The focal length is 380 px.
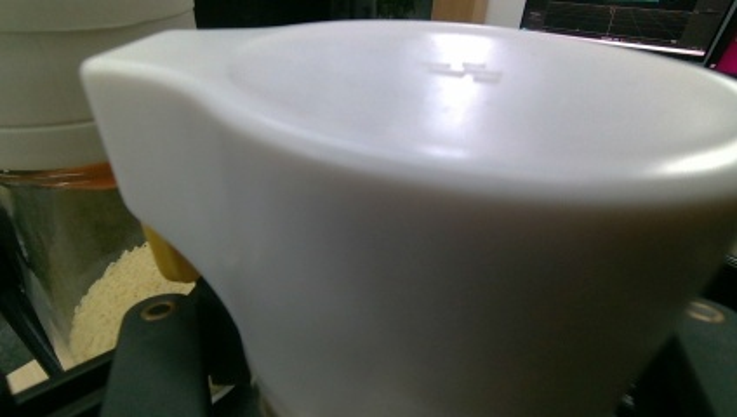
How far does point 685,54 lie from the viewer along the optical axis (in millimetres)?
1557

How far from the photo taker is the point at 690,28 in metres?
1.590

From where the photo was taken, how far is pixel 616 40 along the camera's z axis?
5.606 ft

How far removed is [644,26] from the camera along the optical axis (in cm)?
166.6

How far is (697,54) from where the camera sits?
153.7cm
